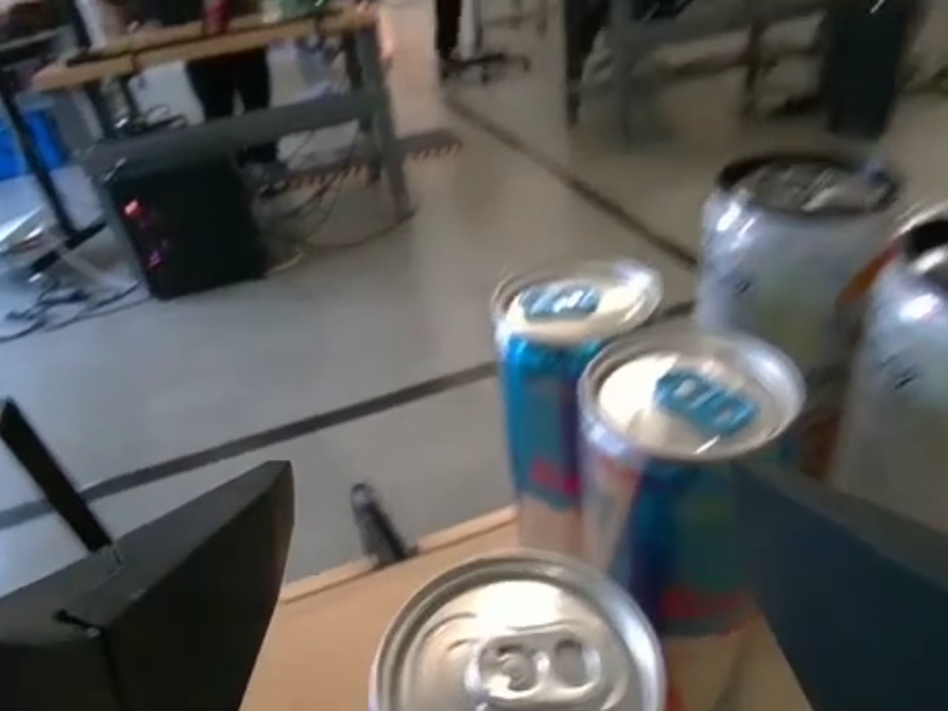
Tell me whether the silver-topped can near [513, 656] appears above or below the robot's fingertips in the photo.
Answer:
below
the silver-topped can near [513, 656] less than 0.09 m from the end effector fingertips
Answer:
yep
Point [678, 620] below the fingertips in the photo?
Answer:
yep
